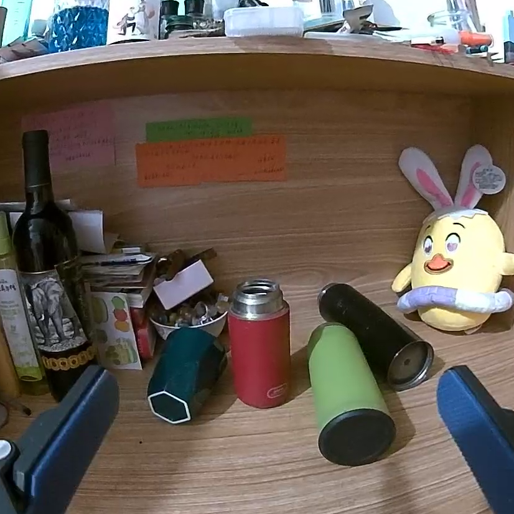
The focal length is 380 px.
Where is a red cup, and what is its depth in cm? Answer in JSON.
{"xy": [260, 346], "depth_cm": 35.1}
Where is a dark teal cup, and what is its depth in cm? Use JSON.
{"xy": [183, 374], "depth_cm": 34.6}
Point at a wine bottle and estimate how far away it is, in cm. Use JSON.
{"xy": [46, 282], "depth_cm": 31.7}
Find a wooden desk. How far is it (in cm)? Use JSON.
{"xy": [279, 512], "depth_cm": 24.6}
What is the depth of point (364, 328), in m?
0.433
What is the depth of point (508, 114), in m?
0.454
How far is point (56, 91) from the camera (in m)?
0.341
